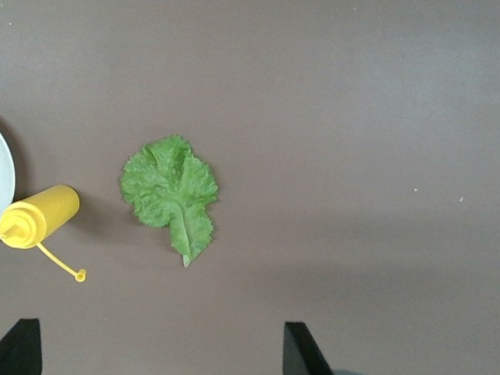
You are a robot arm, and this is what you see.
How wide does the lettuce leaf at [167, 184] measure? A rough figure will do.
~140mm

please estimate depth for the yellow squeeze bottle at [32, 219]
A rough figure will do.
~402mm

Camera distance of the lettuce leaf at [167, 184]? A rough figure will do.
~533mm

